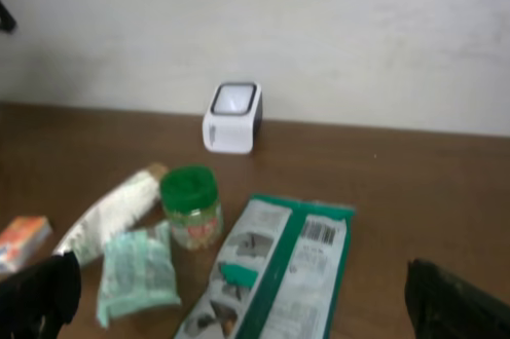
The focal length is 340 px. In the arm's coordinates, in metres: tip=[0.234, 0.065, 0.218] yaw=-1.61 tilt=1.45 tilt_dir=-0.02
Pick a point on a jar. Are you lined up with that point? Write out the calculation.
Jar: pixel (188, 185)
Where the gripper would land, going straight down: below the image
Gap right in the image ≈ -0.071 m
Gap up in the image ≈ 0.239 m
Image right, in the arm's axes = (cos(yaw), sin(yaw)) = (cos(-1.61), sin(-1.61)) = (-0.039, -0.999)
Image up, in the arm's axes = (-sin(yaw), cos(yaw)) = (0.999, -0.039)
Move = gap right × image right + gap up × image up = -0.071 × (-0.039, -0.999) + 0.239 × (0.999, -0.039) = (0.242, 0.062) m
New position = tip + move = (0.234, 0.065) + (0.242, 0.062) = (0.476, 0.127) m
Distance to move = √(0.242² + 0.062²) = 0.250 m
Lined up (within 0.02 m)? 0.250 ≥ 0.02, so no
